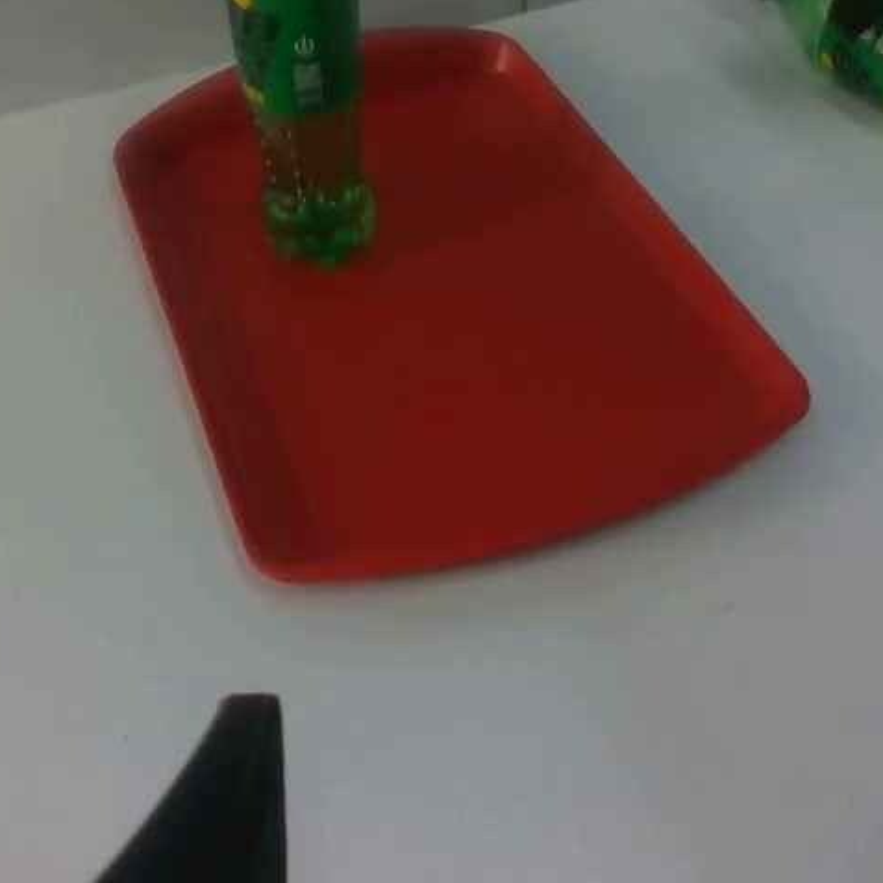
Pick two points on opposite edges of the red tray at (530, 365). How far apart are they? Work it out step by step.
Actual span ≈ 25.6 cm
Edge pixels: (188, 375), (663, 213)
Span in pixels = sqrt((663 - 188)^2 + (375 - 213)^2) = 502 px
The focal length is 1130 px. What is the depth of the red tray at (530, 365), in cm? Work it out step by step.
Distance from the camera = focal length * actual span / span in pixels = 1130 * 25.6 / 502 = 57.6 cm
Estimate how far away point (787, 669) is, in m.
0.431
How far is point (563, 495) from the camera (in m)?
0.487
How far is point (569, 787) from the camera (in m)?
0.410
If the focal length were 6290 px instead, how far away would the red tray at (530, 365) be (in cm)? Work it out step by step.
Distance from the camera = focal length * actual span / span in pixels = 6290 * 25.6 / 502 = 320.8 cm
